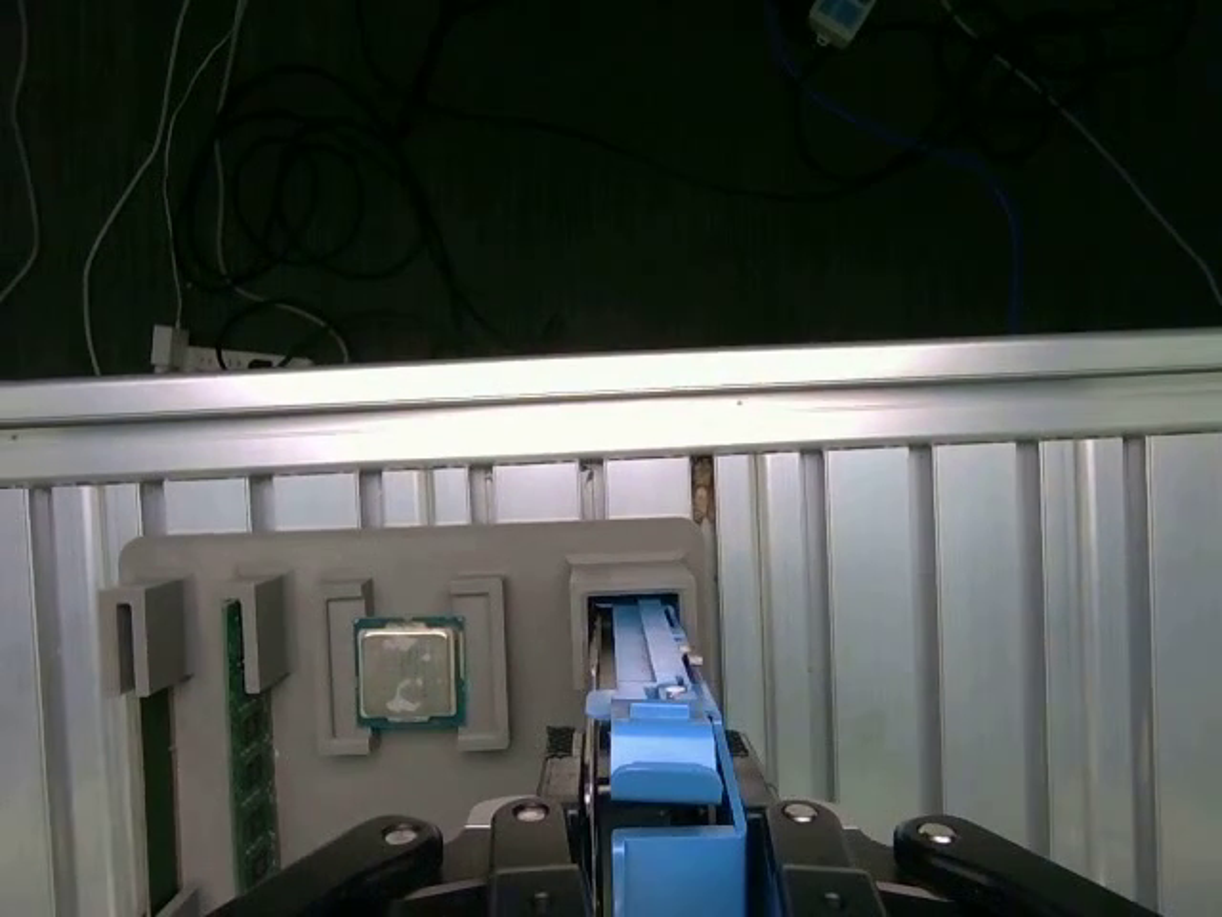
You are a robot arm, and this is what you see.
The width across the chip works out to 1.4 inches.
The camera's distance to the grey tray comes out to 10.3 inches.
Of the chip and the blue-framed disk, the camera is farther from the chip.
